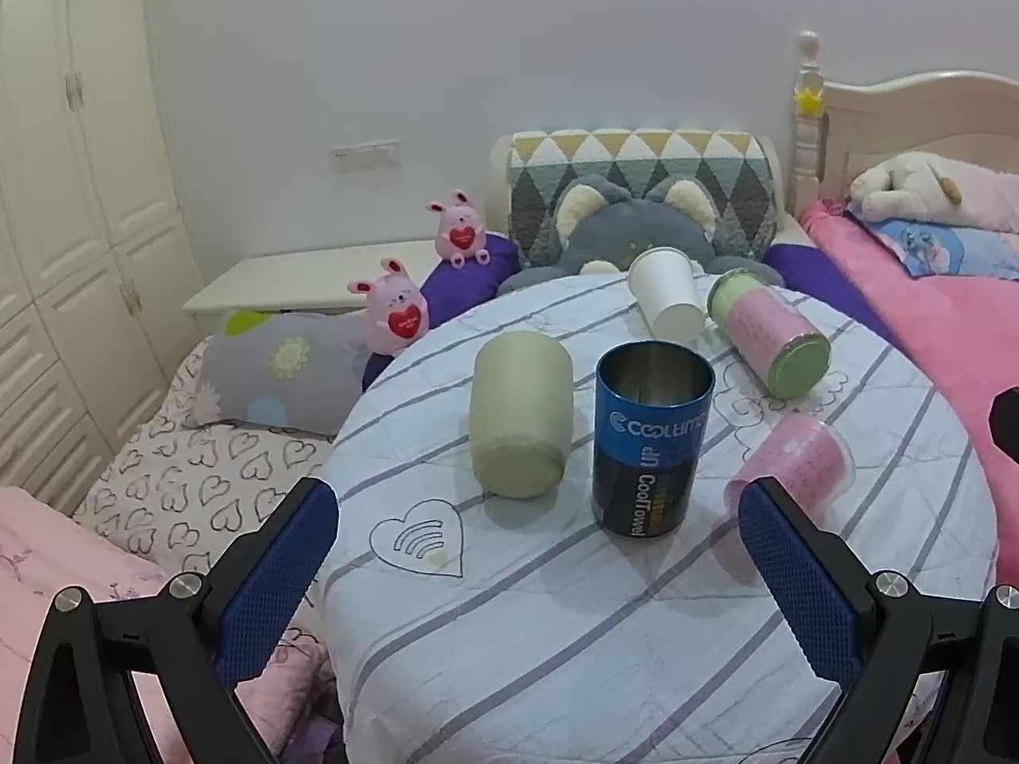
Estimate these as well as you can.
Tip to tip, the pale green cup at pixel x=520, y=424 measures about 12.1 centimetres.
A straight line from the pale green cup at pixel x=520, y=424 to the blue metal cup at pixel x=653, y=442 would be 9.3 centimetres long.
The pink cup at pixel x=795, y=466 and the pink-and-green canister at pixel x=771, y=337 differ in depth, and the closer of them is the pink cup.
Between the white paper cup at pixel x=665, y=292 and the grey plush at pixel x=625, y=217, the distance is 60.6 centimetres.
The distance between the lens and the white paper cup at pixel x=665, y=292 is 45.1 centimetres.
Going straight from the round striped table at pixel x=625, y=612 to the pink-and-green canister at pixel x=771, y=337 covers 24.4 centimetres.
